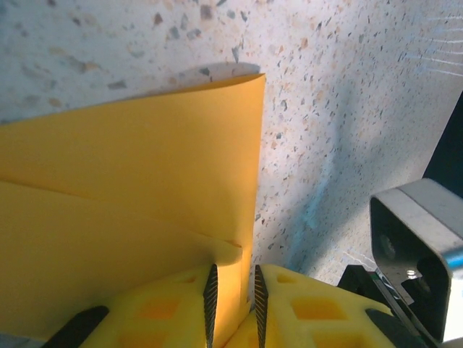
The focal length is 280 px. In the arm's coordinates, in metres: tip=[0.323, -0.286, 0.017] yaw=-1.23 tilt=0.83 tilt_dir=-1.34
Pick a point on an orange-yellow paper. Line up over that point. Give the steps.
Orange-yellow paper: pixel (169, 159)
Spot straight below the gripper: (223, 268)
Gap right in the picture ≈ -0.015 m
Gap up in the picture ≈ 0.048 m
Picture right, in the arm's axes = (cos(yaw), sin(yaw)) = (cos(-1.23), sin(-1.23)) = (0.334, -0.942)
Picture up, in the arm's axes = (-sin(yaw), cos(yaw)) = (0.942, 0.334)
Move = gap right × picture right + gap up × picture up = -0.015 × (0.334, -0.942) + 0.048 × (0.942, 0.334) = (0.040, 0.030) m
Goal = tip + move = (0.323, -0.286) + (0.040, 0.030) = (0.363, -0.256) m
Length of the move = √(0.040² + 0.030²) = 0.050 m
Lined up before the move (within 0.02 m)? 0.050 ≥ 0.02, so no
